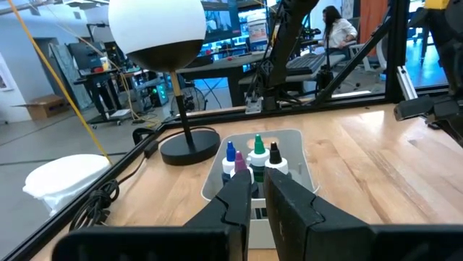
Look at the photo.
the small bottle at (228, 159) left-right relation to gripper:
left
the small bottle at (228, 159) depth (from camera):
30 cm
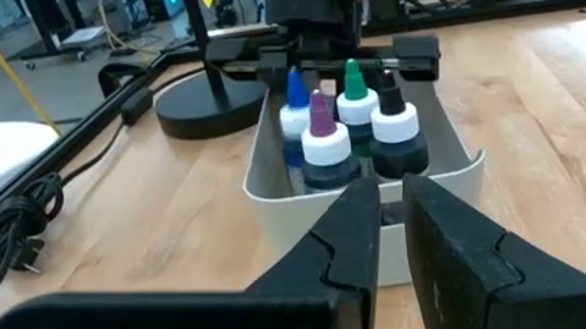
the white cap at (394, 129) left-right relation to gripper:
right
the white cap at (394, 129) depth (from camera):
27 cm
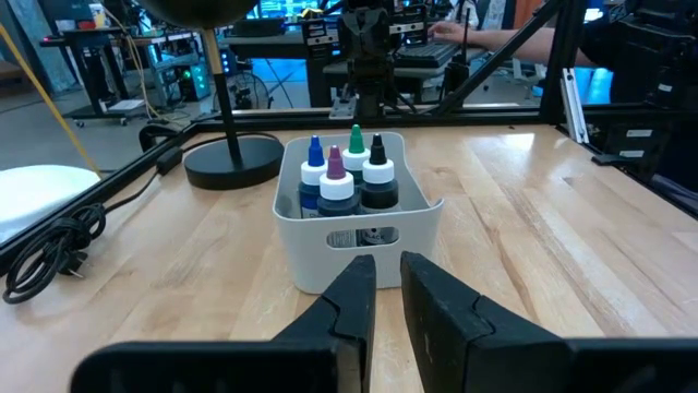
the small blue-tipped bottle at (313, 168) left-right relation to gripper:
left
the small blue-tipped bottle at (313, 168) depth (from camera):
30 cm
